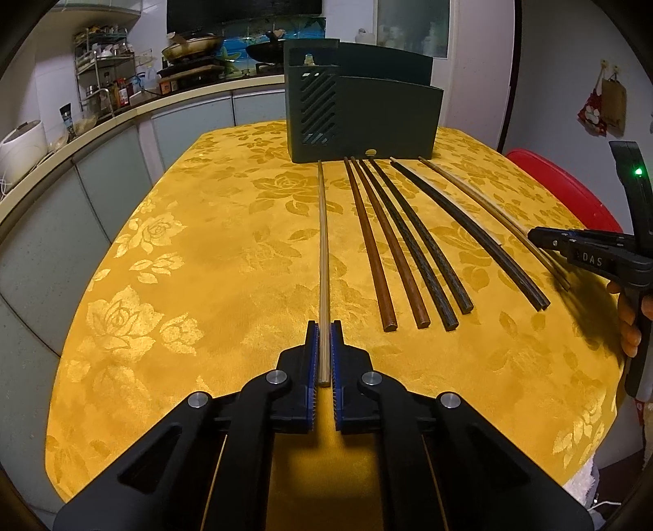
- Camera distance of the point at [318, 408], in centimeters? Reply in plain English.
- It's roughly 10.3 cm from the lens.
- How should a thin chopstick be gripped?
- Gently, near its middle.
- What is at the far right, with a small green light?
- It is a black hand-held device marked DAS.
- Say the depth of the point at [443, 364]. Answer in centimeters. Reply in plain English.
- The camera is 11.6 cm from the point at [443, 364].
- For this image, determine the depth of the yellow rose-patterned cloth at [163, 253]. Answer in centimeters. Reply in plain English.
- Maybe 17.7 cm.
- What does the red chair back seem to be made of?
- It looks like smooth, shiny plastic.
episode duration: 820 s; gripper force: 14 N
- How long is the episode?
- 820 s
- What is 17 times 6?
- 17 times 6 is 102.
